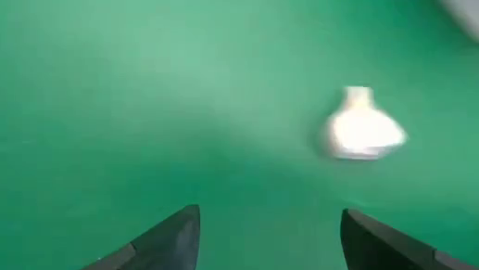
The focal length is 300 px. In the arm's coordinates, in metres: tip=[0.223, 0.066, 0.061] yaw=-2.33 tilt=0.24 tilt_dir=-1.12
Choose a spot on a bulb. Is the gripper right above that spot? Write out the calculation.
Bulb: pixel (362, 131)
Going straight down, the gripper lands at: (252, 182)
Offset right in the picture: about 0.055 m
Offset up in the picture: about 0.032 m
Picture right, in the arm's axes = (cos(yaw), sin(yaw)) = (cos(-2.33), sin(-2.33)) = (-0.688, -0.725)
Picture up, in the arm's axes = (-sin(yaw), cos(yaw)) = (0.725, -0.688)
Move = offset right * picture right + offset up * picture up = 0.055 * (-0.688, -0.725) + 0.032 * (0.725, -0.688) = (-0.015, -0.062) m
Target = tip + move = (0.223, 0.066) + (-0.015, -0.062) = (0.208, 0.004) m
Length of the move = sqrt((-0.015)^2 + (-0.062)^2) = 0.064 m
Lined up (within 0.02 m)? 0.064 >= 0.02, so no
